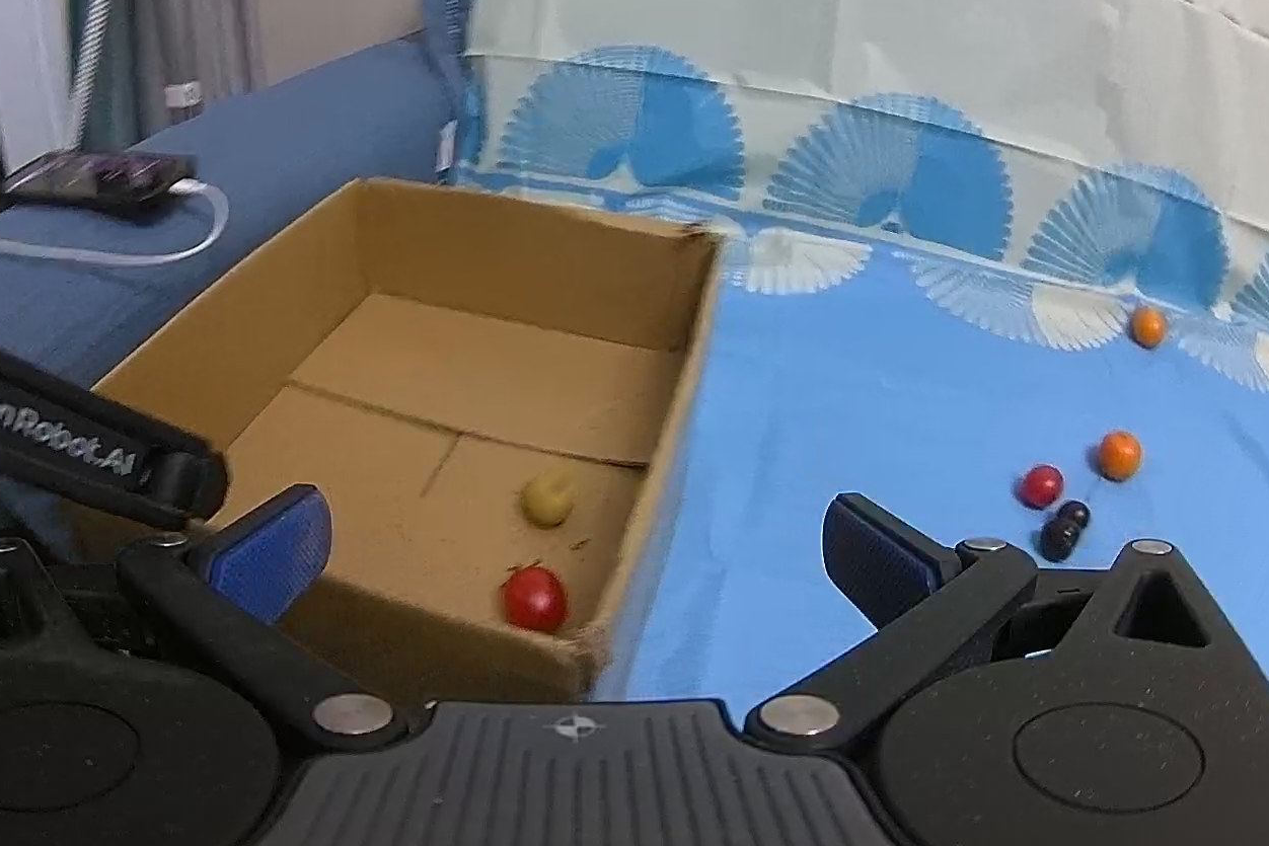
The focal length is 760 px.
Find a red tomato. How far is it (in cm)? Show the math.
Location: (531, 596)
Edge pixels: (502, 599), (566, 599)
Size in pixels = 566 - 502 = 64 px
Actual size: about 3.1 cm
Depth = focal length * actual size / size in pixels = 760 * 3.1 / 64 = 36.8 cm
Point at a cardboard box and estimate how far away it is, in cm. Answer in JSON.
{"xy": [419, 349], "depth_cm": 55.4}
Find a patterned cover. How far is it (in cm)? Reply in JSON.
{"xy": [965, 111], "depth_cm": 69.4}
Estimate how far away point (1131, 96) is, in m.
0.627
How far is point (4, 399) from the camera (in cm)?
9.3
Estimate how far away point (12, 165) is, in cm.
96.4
